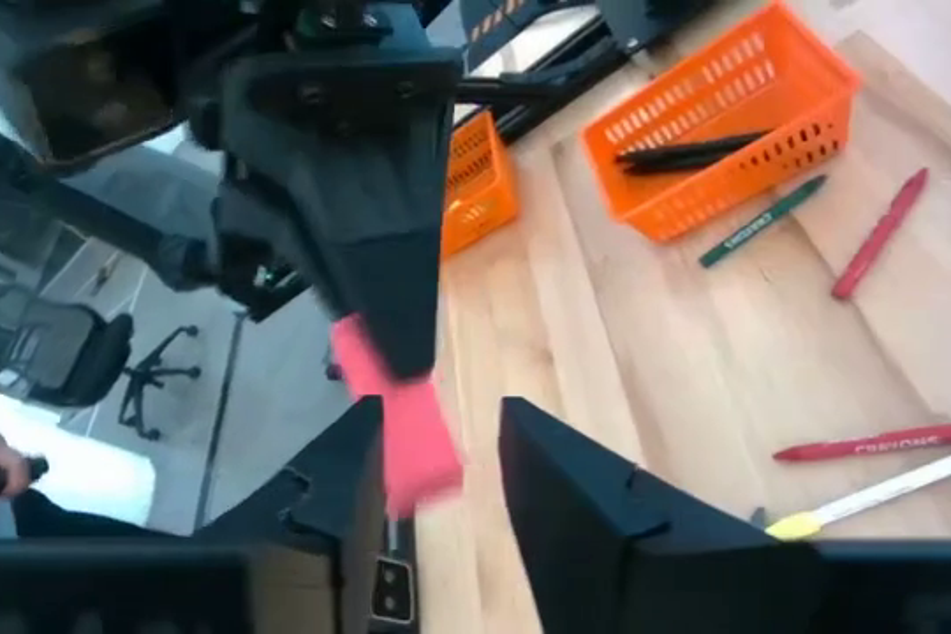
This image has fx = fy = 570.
Should the gripper move right or left so that it ends up closer to the red crayon near <939, 434>?
[1] left
[2] right
[2]
To get the red crayon near <939, 434> over to the pink eraser near <423, 472>, would it have to go right or left in the image?
[1] right
[2] left
[2]
Moving the red crayon near <939, 434> so it sits at the pink eraser near <423, 472>: farther from the camera, or closer to the camera?
[1] farther
[2] closer
[2]
